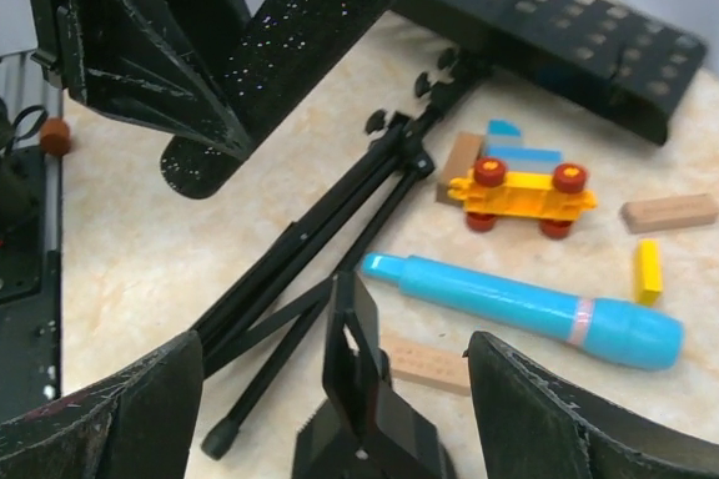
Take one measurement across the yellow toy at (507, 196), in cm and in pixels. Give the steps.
Physical size: about 12.1 cm
Opposite edges: (448, 192), (595, 203)
Size in pixels = sqrt((595 - 448)^2 + (203 - 192)^2) = 147 px
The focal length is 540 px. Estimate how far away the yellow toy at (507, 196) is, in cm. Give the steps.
Depth = focal length * physical size / size in pixels = 540 * 12.1 / 147 = 44.4 cm
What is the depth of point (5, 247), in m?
0.485
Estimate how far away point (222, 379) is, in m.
0.408
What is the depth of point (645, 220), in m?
0.458
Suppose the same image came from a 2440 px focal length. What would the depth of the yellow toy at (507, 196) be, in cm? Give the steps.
Depth = focal length * physical size / size in pixels = 2440 * 12.1 / 147 = 200.8 cm
